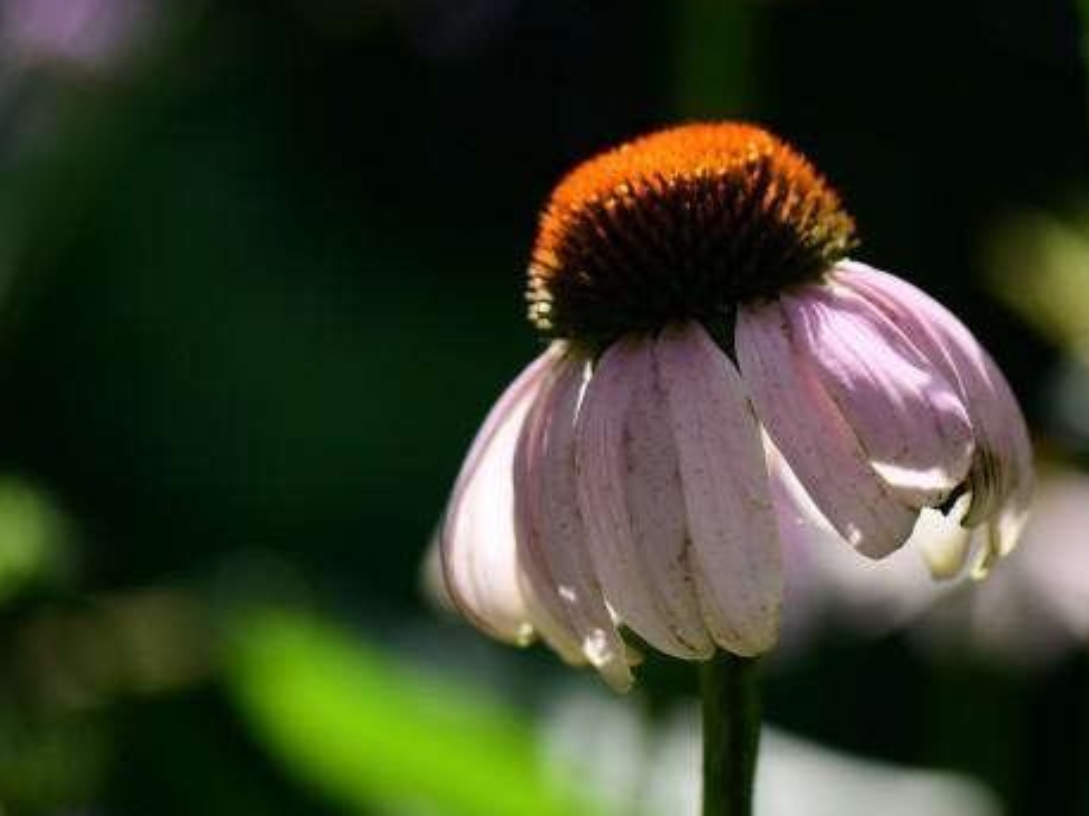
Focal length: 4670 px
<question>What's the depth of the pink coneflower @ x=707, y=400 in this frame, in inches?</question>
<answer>Looks like 21.0 in.</answer>
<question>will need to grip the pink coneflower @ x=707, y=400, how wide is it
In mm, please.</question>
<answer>About 63 mm across.</answer>
